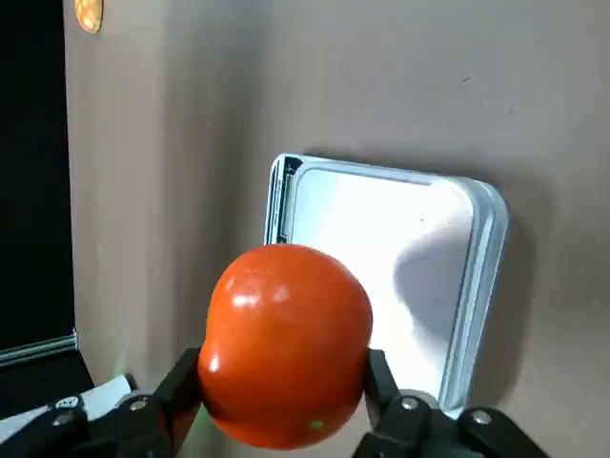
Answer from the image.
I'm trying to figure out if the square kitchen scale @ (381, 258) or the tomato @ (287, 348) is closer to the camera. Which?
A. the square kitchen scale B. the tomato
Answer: B. the tomato
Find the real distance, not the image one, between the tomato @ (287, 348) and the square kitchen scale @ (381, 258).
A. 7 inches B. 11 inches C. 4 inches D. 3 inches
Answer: C. 4 inches
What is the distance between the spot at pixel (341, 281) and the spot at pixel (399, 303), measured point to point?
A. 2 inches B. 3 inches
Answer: B. 3 inches
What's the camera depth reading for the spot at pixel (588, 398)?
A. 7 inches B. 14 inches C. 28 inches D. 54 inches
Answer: A. 7 inches
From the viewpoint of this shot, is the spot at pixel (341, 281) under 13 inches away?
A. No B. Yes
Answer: B. Yes
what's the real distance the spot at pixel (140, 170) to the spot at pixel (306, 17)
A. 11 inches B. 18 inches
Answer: B. 18 inches
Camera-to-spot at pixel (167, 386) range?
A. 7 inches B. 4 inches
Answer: B. 4 inches
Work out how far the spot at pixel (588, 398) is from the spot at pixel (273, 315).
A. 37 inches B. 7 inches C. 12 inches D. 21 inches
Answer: B. 7 inches
